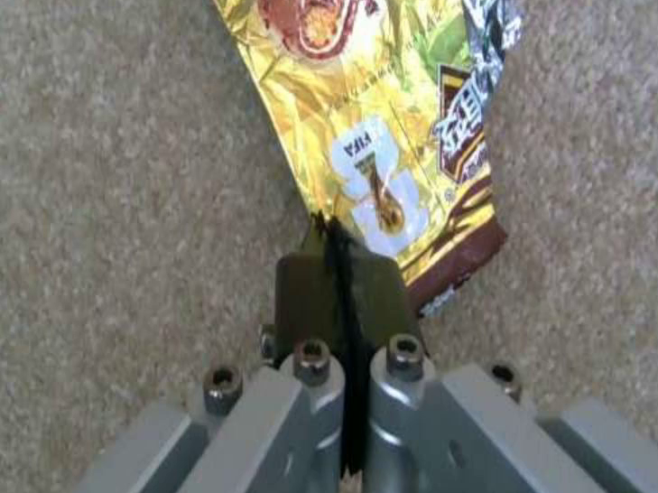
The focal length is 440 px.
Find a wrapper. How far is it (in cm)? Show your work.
Position in the image: (361, 91)
Edges: (274, 127), (519, 15)
Span in pixels = sqrt((519 - 274)**2 + (127 - 15)**2) = 269 px
True span ~ 7.6 cm
Distance from the camera = focal length * true span / span in pixels = 440 * 7.6 / 269 = 12.4 cm
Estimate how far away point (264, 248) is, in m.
0.14
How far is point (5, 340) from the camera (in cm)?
13.8
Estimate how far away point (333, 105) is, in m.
0.13
